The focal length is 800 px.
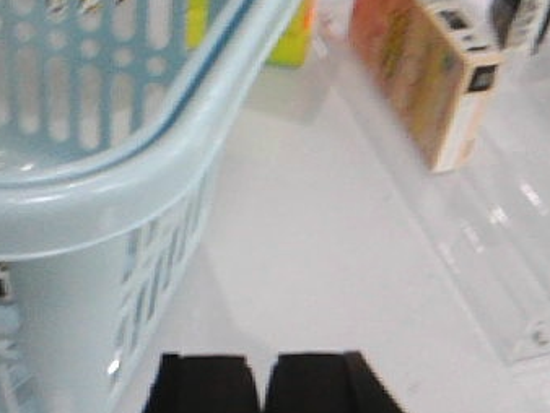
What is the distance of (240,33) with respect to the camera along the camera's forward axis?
0.273m

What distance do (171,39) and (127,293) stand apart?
0.505ft

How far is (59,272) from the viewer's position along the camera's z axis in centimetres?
24.9

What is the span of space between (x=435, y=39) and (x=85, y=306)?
0.303 metres

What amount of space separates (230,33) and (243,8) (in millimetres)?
18

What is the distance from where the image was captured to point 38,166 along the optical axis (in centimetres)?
47.1

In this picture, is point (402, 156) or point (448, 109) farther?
point (402, 156)

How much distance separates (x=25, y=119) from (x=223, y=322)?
0.168 m

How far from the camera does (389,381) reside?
0.405 meters

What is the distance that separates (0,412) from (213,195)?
199 mm

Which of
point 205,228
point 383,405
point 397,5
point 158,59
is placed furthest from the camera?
point 397,5

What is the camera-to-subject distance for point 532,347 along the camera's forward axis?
42.9 centimetres

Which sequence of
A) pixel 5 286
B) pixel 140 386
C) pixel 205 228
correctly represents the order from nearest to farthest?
pixel 5 286, pixel 140 386, pixel 205 228

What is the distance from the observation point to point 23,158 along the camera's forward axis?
47.3 cm

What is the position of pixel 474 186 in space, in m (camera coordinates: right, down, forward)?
(0.128, -0.013, 0.520)

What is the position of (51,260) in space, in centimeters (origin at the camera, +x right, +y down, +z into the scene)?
(-6.8, 1.7, 24.2)

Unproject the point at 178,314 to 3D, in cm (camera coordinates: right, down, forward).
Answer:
(-5.1, 5.7, 42.0)

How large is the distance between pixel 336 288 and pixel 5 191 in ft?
0.869

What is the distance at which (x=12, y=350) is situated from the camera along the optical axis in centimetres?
29.3

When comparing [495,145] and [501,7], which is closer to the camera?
[501,7]

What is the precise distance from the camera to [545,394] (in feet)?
1.343

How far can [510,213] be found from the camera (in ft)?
1.657

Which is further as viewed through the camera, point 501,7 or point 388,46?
point 388,46
